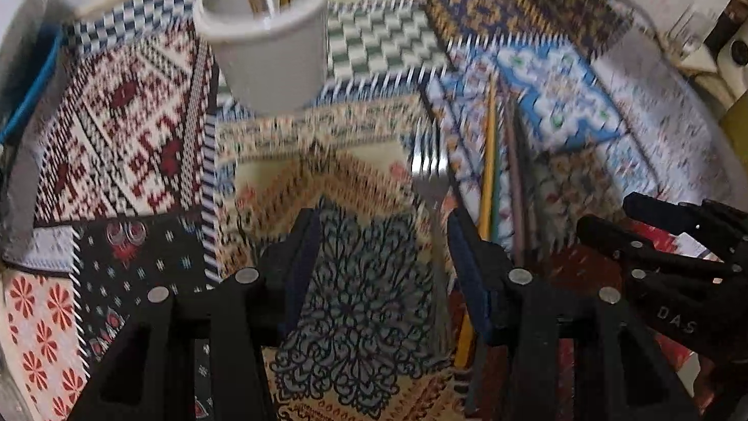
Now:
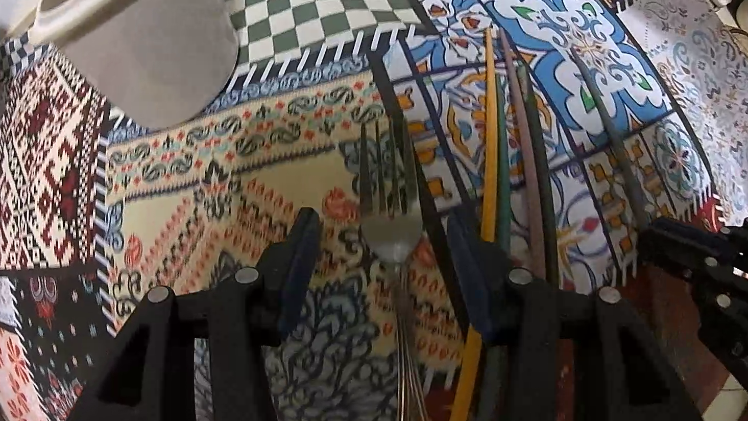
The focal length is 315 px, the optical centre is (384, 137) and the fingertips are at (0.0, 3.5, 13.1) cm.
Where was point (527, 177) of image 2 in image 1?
[512, 165]
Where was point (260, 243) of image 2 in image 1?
[349, 191]
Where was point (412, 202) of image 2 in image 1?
[442, 172]
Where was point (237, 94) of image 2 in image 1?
[329, 99]
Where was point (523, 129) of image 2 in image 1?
[510, 135]
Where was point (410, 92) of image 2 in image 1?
[442, 110]
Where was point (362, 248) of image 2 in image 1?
[413, 196]
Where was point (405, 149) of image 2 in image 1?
[440, 141]
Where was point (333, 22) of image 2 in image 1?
[393, 60]
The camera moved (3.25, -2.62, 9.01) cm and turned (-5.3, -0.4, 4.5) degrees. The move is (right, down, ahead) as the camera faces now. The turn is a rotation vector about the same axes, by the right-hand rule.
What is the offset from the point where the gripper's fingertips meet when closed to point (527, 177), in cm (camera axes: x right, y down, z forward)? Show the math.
Same point in image 1: (512, 165)
Lens distortion: small
Without the rotation = (512, 165) rotated by (5.3, 0.4, -4.5) degrees = (515, 126)
Parallax in y = 126 - 177 = -51 px
Pixels from centre = 126 - 137 = -11 px
Depth = (focal length × move down - pixels from centre × move ahead) / parallax = (315 × (-2.62) - (-11) × 9.01) / (-51) = (-825.3 - (-99.11)) / (-51) = -726.19 / (-51) = 14.2 cm
Right of the camera ≈ 7.0 cm
Down from the camera ≈ 2.0 cm
From the fingertips = (right, down, depth) - fingertips = (7.0, 2.0, 14.2) - (0.0, 3.5, 13.1) = (7.0, -1.5, 1.1) cm
If I closed now, would that point be between the fingertips? no
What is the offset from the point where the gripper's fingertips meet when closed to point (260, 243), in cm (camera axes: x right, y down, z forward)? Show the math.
Same point in image 1: (349, 191)
Lens distortion: too large to triangulate
Depth by eye ≈ 11.9 cm
Right of the camera ≈ -5.2 cm
Down from the camera ≈ 4.5 cm
From the fingertips = (right, down, depth) - fingertips = (-5.2, 4.5, 11.9) - (0.0, 3.5, 13.1) = (-5.2, 1.0, -1.2) cm
If I closed now, would that point be between the fingertips? no
